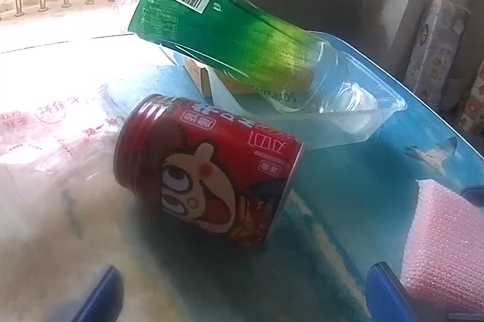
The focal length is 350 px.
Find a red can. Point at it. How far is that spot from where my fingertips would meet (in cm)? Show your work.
Where the fingertips would meet: at (246, 268), depth ≈ 13.1 cm
Red can: at (219, 170), depth ≈ 16.0 cm
Ahead = object depth - fingertip depth = 16.0 - 13.1 = 2.9 cm
Right of the fingertips ≈ -1.2 cm
Down from the fingertips ≈ -3.8 cm
Distance = √(ahead² + right² + down²) = √(2.9² + (-1.2)² + (-3.8)²) = 4.9 cm
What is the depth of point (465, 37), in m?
1.27
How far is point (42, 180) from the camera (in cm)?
17.8
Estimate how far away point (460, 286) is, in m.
0.16
